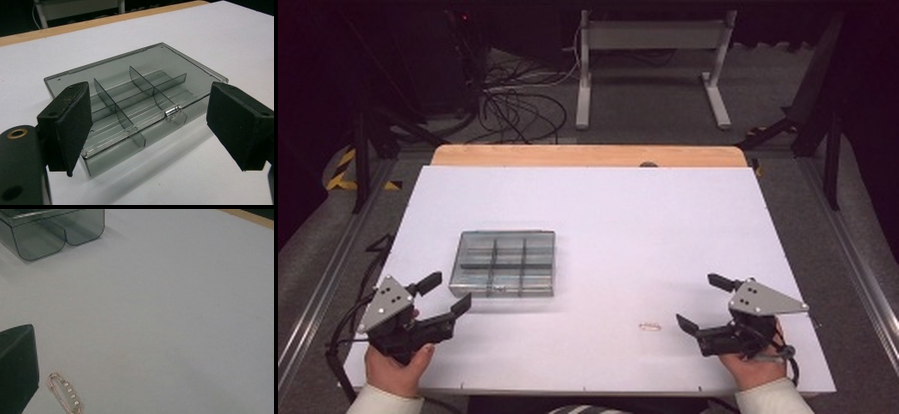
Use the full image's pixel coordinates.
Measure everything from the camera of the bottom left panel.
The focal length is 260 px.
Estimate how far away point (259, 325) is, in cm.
23.8
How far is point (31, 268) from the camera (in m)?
0.292
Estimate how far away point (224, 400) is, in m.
0.178
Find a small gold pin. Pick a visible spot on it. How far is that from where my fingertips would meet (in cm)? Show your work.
Where the fingertips would meet: pixel (150, 332), depth ≈ 11.2 cm
Small gold pin: pixel (67, 395), depth ≈ 17.5 cm
Ahead = object depth - fingertip depth = 17.5 - 11.2 = 6.3 cm
Right of the fingertips ≈ -5.1 cm
Down from the fingertips ≈ 4.6 cm
Distance = √(ahead² + right² + down²) = √(6.3² + (-5.1)² + 4.6²) = 9.3 cm
